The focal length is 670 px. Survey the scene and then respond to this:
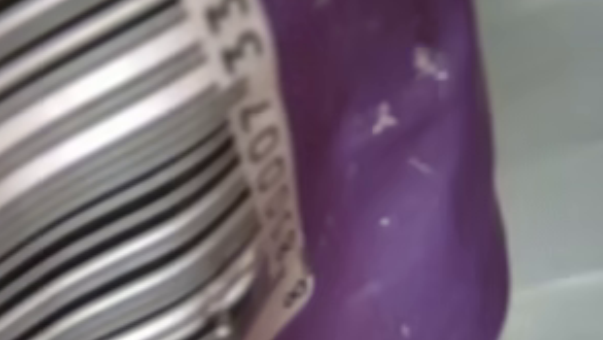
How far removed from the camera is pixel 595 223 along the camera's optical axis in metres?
0.22

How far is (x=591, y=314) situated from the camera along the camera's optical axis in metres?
0.22

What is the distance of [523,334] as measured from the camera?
21.7cm

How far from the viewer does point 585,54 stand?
21.4 centimetres

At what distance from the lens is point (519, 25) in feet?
0.70

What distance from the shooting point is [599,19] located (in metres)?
0.21

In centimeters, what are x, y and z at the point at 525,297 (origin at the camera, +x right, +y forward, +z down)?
(6.7, 21.6, 3.9)

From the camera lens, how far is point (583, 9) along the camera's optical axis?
0.21 metres

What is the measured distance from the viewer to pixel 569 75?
21.4 cm

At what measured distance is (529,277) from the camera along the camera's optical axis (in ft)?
0.71

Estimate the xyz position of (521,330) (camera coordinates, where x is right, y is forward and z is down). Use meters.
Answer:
(0.066, 0.217, 0.050)
